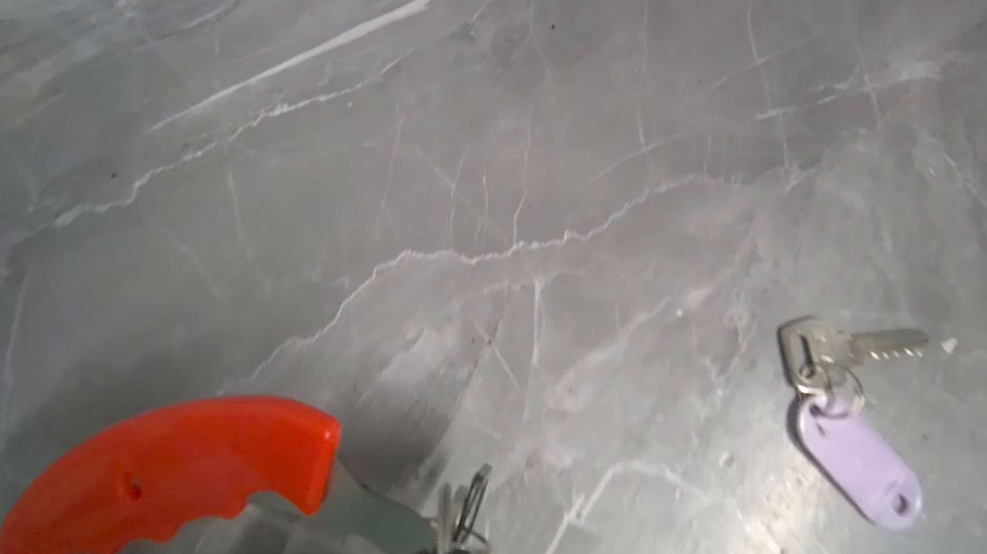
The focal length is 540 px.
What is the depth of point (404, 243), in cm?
20.5
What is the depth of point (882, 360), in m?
0.195
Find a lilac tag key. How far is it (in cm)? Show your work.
Location: (871, 474)
Opposite edges: (833, 482), (882, 438)
Apparent size = √((882 - 833)² + (482 - 438)²) = 66 px
Real size ≈ 2.3 cm
Distance = focal length · real size / apparent size = 540 · 2.3 / 66 = 18.8 cm
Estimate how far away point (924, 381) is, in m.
0.193
